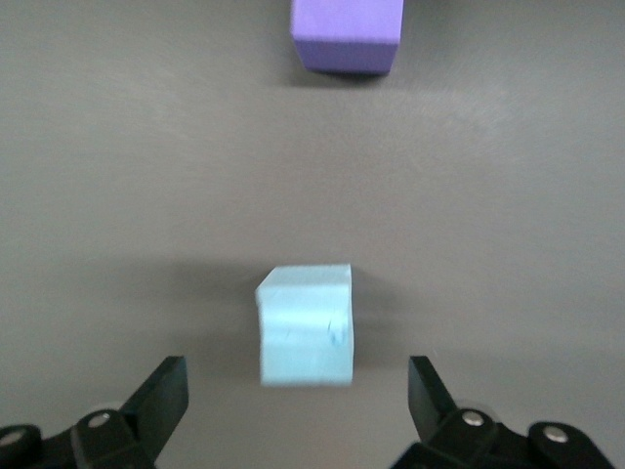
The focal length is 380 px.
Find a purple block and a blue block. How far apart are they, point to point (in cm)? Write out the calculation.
Purple block: at (347, 33), depth ≈ 21.4 cm
Blue block: at (305, 323), depth ≈ 19.3 cm
Offset in the image plane ≈ 16.2 cm
Depth offset = 21.4 − 19.3 = 2.1 cm
Distance = √(offset in the image plane² + depth offset²) = √(16.2² + 2.1²) = 16.3 cm
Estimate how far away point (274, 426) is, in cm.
30.2
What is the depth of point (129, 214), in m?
0.293
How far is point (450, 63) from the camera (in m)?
0.259
